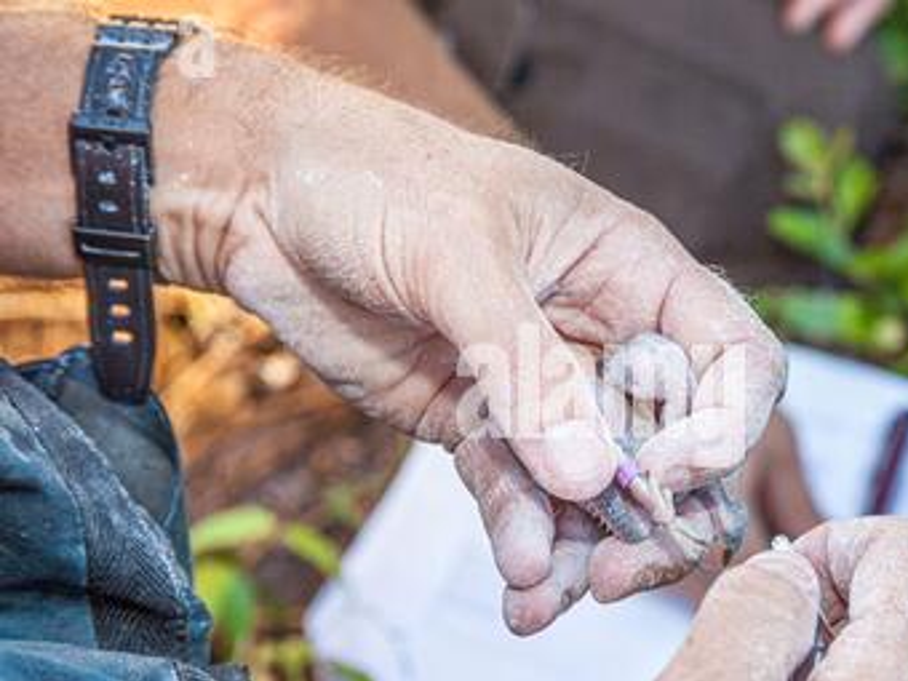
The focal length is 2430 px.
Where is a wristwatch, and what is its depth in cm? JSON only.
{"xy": [118, 198], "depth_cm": 63.3}
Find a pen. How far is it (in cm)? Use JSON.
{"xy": [890, 463], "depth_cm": 85.5}
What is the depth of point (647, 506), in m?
0.575
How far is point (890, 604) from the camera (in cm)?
53.4
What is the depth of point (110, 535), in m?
0.582
